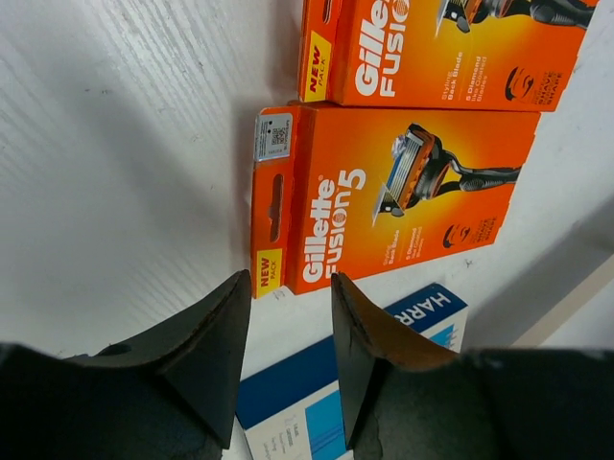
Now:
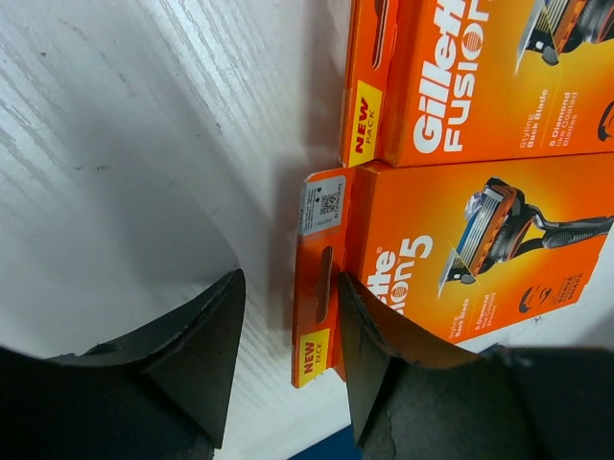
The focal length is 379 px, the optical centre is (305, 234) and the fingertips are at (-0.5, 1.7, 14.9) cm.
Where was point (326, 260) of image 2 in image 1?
[277, 186]
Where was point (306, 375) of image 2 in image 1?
[263, 288]
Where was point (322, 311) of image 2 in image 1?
[275, 232]
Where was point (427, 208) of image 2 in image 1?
[362, 145]
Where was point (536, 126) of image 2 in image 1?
[454, 82]
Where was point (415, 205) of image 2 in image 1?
[353, 141]
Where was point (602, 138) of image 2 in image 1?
[509, 98]
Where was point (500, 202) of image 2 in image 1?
[421, 146]
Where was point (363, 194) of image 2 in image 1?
[306, 131]
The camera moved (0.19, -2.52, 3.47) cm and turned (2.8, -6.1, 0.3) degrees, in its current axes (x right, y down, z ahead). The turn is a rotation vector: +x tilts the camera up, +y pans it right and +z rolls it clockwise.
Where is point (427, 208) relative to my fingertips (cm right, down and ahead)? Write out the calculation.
Match in image 1: (362, 145)
Lens distortion: small
Without the rotation = (362, 145) rotated by (-2.8, 6.1, -0.3) degrees = (403, 162)
Disparity in y = 162 − 208 = -46 px
Pixels from centre = 162 − 234 = -72 px
Depth = (focal length × move down − pixels from centre × move ahead) ÷ disparity = (379 × (-2.52) − (-72) × 3.47) ÷ (-46) = (-955.08 − (-249.84)) ÷ (-46) = -705.24 ÷ (-46) = 15.3 cm
Right of the camera = (x − centre x) × depth ÷ focal length = (427 − 305) × 15.3 ÷ 379 = 4.9 cm
Down from the camera = (y − centre y) × depth ÷ focal length = (208 − 234) × 15.3 ÷ 379 = -1.0 cm
Offset = (right, down, depth) − fingertips = (4.9, -1.0, 15.3) − (-0.5, 1.7, 14.9) = (5.4, -2.7, 0.4) cm
Would the fingertips close on that exact spot? no
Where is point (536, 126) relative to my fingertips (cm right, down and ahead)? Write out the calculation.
Match in image 1: (454, 82)
Lens distortion: small
Without the rotation = (454, 82) rotated by (-2.8, 6.1, -0.3) degrees = (499, 95)
Disparity in x = 499 − 536 = -37 px
Pixels from centre = 499 − 305 = 194 px
Depth = (focal length × move right − pixels from centre × move ahead) ÷ disparity = (379 × 0.19 − 194 × 3.47) ÷ (-37) = (72.01 − 673.18) ÷ (-37) = -601.17 ÷ (-37) = 16.2 cm
Right of the camera ≈ 10.1 cm
Down from the camera ≈ -4.7 cm
Offset = (right, down, depth) − fingertips = (10.1, -4.7, 16.2) − (-0.5, 1.7, 14.9) = (10.6, -6.4, 1.3) cm
Would the fingertips close on that exact spot? no
